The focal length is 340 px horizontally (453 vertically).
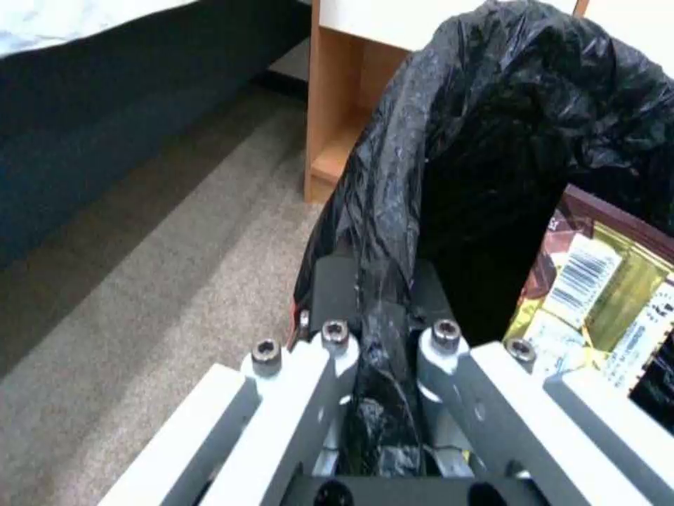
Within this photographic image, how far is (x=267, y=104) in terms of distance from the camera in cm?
102.1

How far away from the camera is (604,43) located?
162 millimetres

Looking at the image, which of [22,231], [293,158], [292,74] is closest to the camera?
[22,231]

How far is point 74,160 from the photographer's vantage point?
1.113 ft

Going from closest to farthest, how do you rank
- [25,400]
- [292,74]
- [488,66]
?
1. [488,66]
2. [25,400]
3. [292,74]

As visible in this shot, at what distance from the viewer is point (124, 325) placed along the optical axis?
0.516m

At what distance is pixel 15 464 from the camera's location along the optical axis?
1.282 ft

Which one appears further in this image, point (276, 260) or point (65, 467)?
point (276, 260)

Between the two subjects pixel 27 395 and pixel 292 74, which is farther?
pixel 292 74

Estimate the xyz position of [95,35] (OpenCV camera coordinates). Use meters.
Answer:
(-0.229, -0.156, 0.322)

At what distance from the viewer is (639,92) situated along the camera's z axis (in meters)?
0.170

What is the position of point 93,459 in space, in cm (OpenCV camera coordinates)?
(-28.6, 18.2, 40.1)

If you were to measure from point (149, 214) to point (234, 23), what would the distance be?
33.4cm

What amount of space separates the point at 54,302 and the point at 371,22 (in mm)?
592

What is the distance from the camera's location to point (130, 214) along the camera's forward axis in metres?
0.668

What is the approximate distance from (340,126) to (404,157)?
0.717 m

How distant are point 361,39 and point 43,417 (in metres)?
0.783

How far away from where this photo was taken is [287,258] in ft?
2.067

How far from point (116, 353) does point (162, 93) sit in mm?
281

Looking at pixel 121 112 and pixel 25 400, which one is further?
pixel 25 400

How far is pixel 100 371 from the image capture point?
0.467 meters

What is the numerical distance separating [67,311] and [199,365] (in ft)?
0.737

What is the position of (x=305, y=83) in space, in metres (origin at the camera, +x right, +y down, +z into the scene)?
(-0.092, -0.388, 1.041)
